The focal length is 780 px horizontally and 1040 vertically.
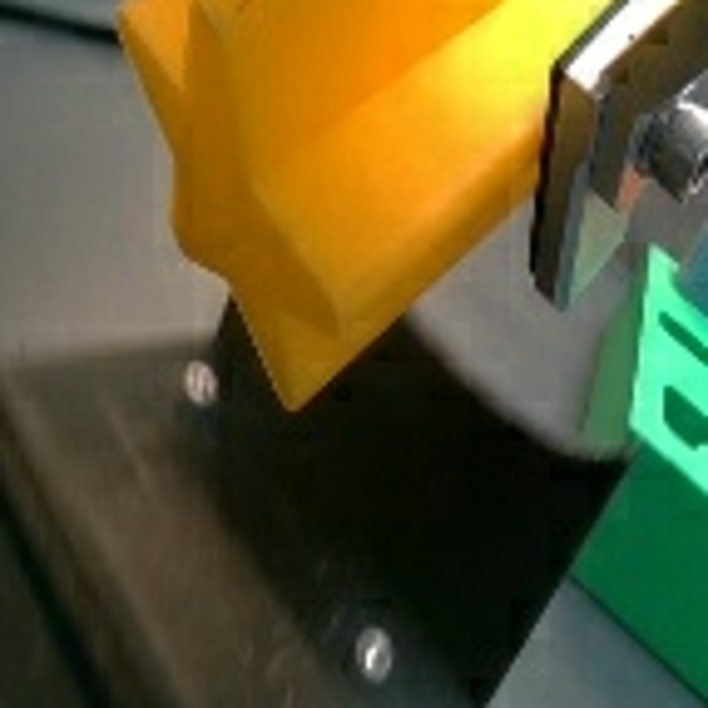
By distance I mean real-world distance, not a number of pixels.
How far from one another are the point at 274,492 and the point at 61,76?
189 mm

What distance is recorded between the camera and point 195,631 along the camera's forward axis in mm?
176

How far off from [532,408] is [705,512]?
10.6 cm

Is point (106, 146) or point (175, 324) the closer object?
point (175, 324)

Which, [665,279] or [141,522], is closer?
[141,522]

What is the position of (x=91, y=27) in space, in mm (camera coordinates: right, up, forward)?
(-123, 116, 365)

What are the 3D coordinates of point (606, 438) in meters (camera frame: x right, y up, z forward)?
(0.095, -0.024, 0.285)

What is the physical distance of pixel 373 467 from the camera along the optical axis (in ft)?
0.711

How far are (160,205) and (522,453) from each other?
173 mm

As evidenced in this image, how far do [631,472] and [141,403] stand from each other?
0.521ft

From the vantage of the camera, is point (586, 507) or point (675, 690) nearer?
point (586, 507)

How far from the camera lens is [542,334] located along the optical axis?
1.356 feet

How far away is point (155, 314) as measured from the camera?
25.5cm

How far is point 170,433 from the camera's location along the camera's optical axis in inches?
8.38

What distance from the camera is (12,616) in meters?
0.167

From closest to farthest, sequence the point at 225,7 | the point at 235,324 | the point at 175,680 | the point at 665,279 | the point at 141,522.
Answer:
the point at 225,7 < the point at 175,680 < the point at 141,522 < the point at 235,324 < the point at 665,279

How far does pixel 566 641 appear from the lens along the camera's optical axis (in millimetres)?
251

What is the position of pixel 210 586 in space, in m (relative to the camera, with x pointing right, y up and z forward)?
(-0.033, -0.040, 0.186)

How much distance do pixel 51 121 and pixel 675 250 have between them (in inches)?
17.35

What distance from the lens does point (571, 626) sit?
257 mm

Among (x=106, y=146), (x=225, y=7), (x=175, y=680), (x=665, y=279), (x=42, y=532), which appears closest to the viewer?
(x=225, y=7)

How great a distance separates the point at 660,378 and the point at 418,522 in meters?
0.142

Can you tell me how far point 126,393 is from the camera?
21.4 cm
